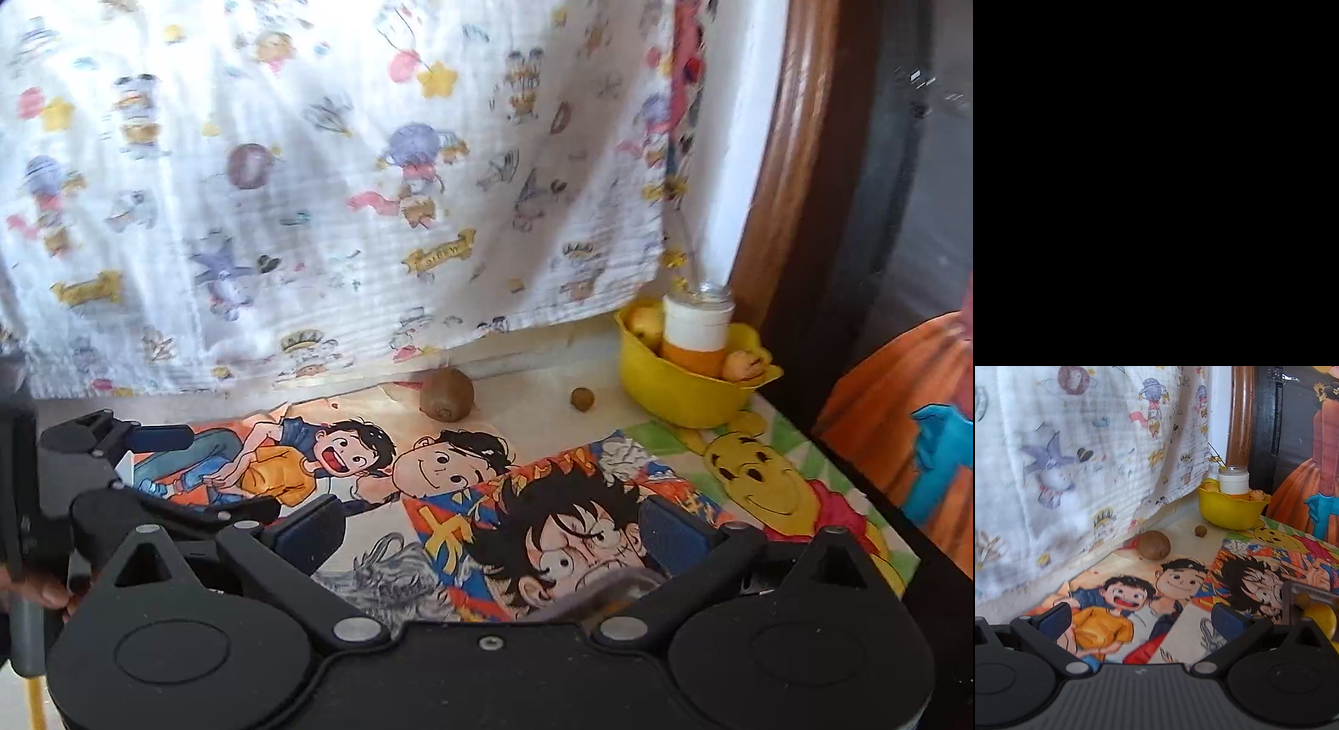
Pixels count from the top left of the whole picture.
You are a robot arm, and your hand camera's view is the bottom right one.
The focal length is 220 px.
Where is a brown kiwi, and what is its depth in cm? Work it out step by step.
Pixel: (1154, 545)
Edge pixels: (1138, 542), (1170, 549)
Apparent span = √((1170 − 1138)² + (549 − 542)²) = 33 px
True span ≈ 5.9 cm
Depth = focal length × true span / apparent span = 220 × 5.9 / 33 = 39.3 cm
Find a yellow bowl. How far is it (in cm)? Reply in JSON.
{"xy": [1228, 513], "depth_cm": 49.8}
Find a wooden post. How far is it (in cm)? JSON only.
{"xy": [1240, 405], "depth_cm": 52.2}
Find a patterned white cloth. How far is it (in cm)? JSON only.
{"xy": [1051, 449], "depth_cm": 15.9}
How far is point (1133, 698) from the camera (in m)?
0.044
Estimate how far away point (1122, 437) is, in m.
0.218
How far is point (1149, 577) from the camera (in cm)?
35.2
